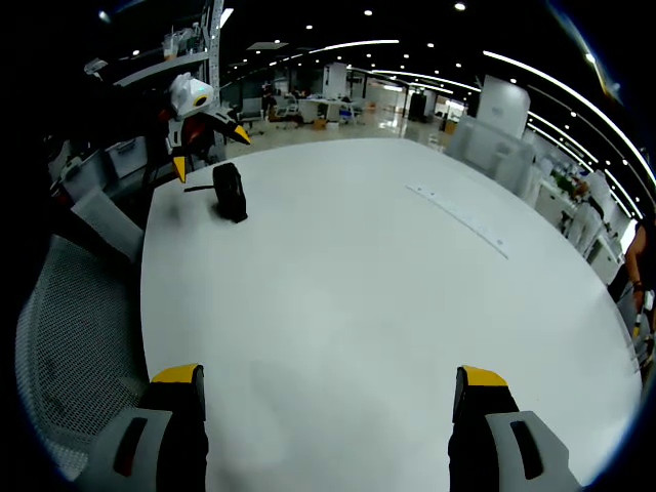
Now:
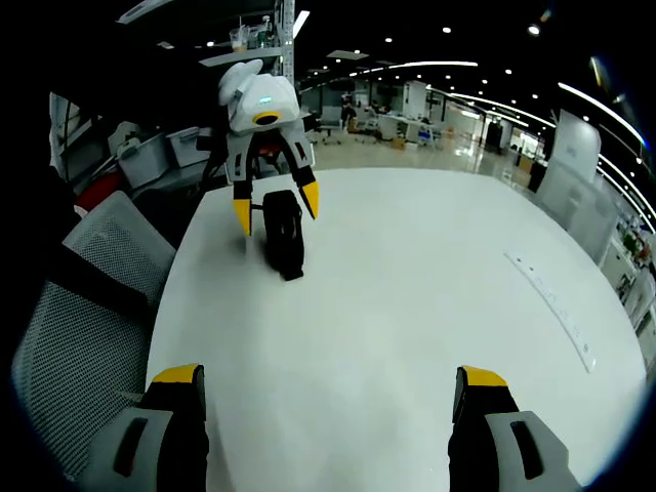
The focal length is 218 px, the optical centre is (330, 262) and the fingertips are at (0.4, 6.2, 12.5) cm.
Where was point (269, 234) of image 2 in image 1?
[218, 194]
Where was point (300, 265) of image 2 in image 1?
[245, 211]
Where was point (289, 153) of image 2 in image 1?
[222, 125]
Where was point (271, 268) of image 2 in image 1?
[222, 219]
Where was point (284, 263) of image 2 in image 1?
[233, 214]
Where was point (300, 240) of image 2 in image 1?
[243, 196]
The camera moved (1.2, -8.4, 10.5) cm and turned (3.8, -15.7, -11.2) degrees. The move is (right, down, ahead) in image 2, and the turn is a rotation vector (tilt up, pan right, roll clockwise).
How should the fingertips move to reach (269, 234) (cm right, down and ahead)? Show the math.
In image 1: (218, 194)
Lens distortion: too large to triangulate
Depth ≈ 26.8 cm
Right of the camera ≈ -7.8 cm
Down from the camera ≈ -3.6 cm
Offset = (right, down, depth) − fingertips = (-7.8, -3.6, 26.8) − (0.4, 6.2, 12.5) = (-8.2, -9.8, 14.3) cm
Between the fingers? no
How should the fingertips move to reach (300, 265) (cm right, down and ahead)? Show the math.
In image 1: (245, 211)
Lens distortion: too large to triangulate
Depth ≈ 27.3 cm
Right of the camera = (x − centre x) × depth ÷ focal length = (300 − 330) × 27.3 ÷ 218 = -3.8 cm
Down from the camera = (y − centre y) × depth ÷ focal length = (265 − 262) × 27.3 ÷ 218 = 0.4 cm
Offset = (right, down, depth) − fingertips = (-3.8, 0.4, 27.3) − (0.4, 6.2, 12.5) = (-4.2, -5.8, 14.8) cm
Between the fingers? no
